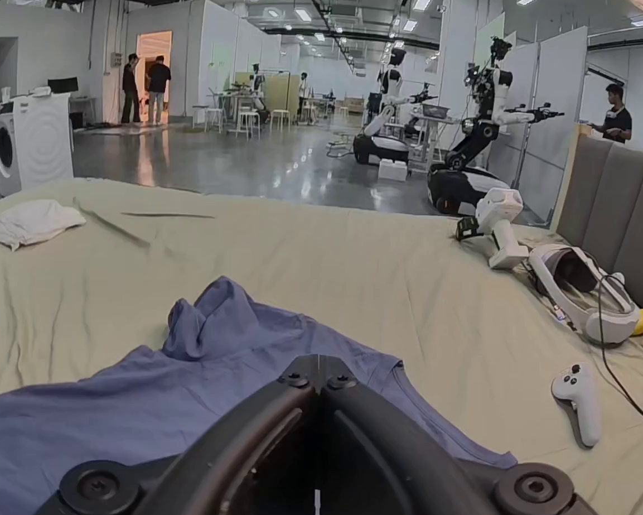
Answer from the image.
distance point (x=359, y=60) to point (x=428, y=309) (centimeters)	703
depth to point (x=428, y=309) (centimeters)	53
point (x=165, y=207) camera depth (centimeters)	82
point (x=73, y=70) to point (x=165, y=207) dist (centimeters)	746
